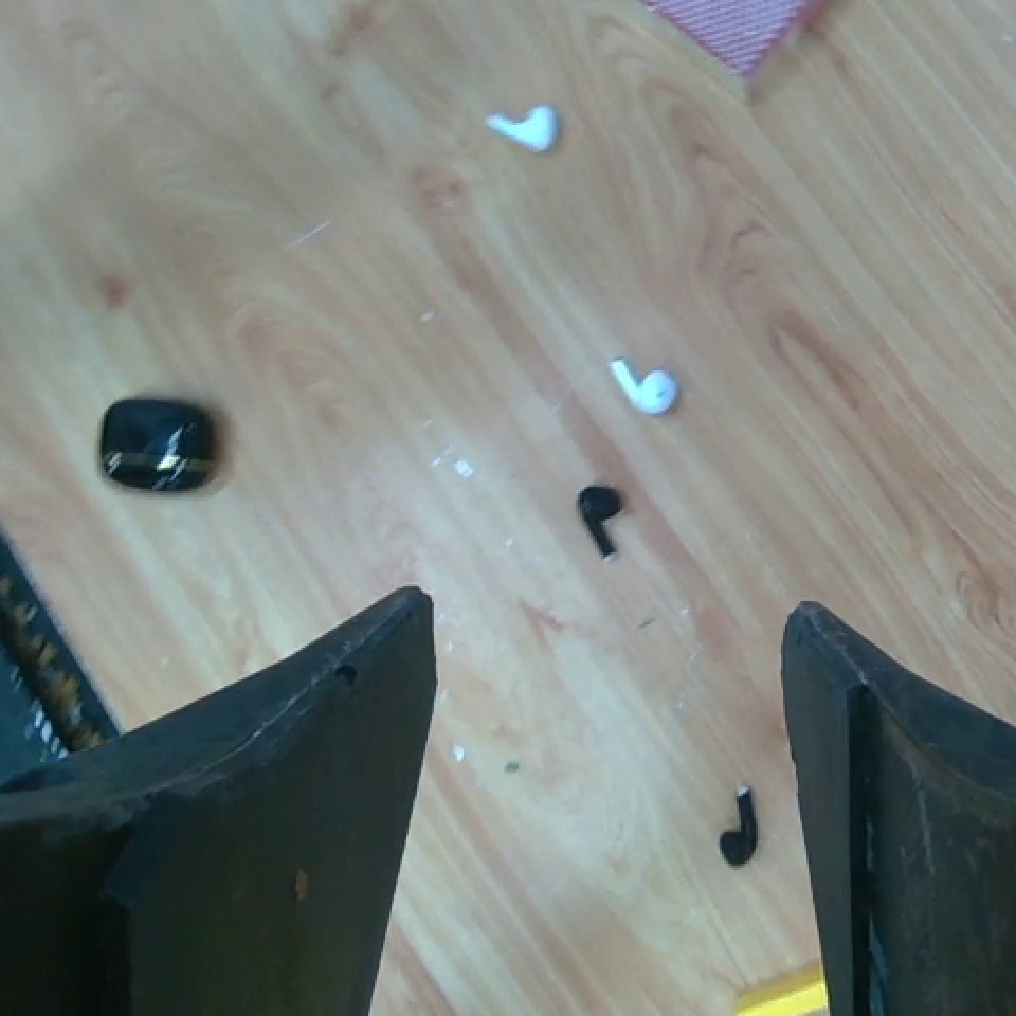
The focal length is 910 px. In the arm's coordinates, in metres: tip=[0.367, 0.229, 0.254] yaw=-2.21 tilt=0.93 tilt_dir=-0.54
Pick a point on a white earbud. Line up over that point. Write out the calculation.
White earbud: at (648, 390)
Spot straight below the gripper: (708, 569)
Gap right in the picture: about -0.023 m
Gap up in the picture: about 0.075 m
Picture right, in the arm's axes = (cos(yaw), sin(yaw)) = (cos(-2.21), sin(-2.21)) = (-0.597, -0.803)
Picture up, in the arm's axes = (-sin(yaw), cos(yaw)) = (0.803, -0.597)
Move = gap right * picture right + gap up * picture up = -0.023 * (-0.597, -0.803) + 0.075 * (0.803, -0.597) = (0.074, -0.026) m
Target = tip + move = (0.367, 0.229) + (0.074, -0.026) = (0.441, 0.203) m
Length of the move = sqrt(0.074^2 + (-0.026)^2) = 0.078 m
Lined up before the move (within 0.02 m)? 0.078 >= 0.02, so no
